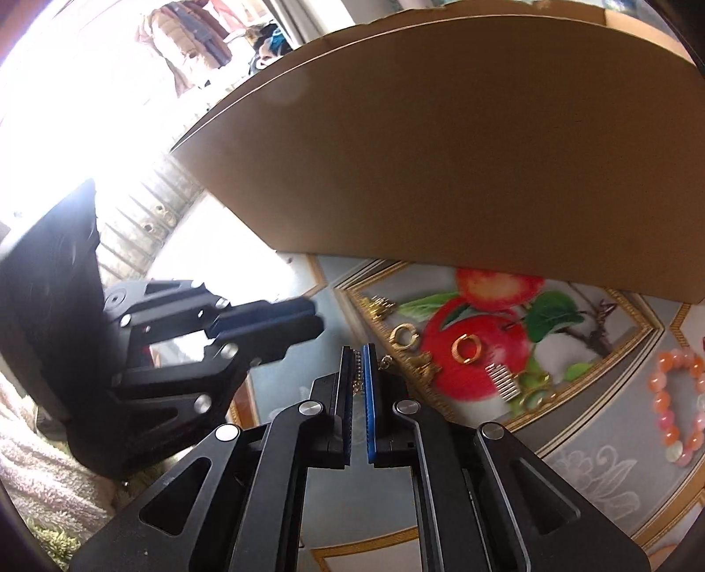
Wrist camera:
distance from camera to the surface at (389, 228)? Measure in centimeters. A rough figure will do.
11cm

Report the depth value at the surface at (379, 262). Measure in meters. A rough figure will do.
0.14m

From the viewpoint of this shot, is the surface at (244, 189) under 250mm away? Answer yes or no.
Yes

